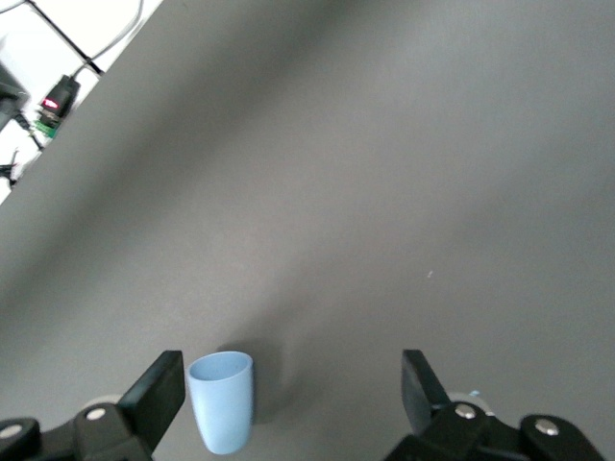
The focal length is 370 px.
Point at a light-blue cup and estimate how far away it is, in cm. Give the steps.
Position in the image: (216, 393)
Edges: (192, 402), (253, 402)
Span in the image = 253 - 192 = 61 px
True span ≈ 7.4 cm
Distance from the camera = focal length × true span / span in the image = 370 × 7.4 / 61 = 44.9 cm
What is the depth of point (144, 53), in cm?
49.9
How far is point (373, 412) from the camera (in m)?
0.472
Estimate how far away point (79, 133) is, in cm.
52.1
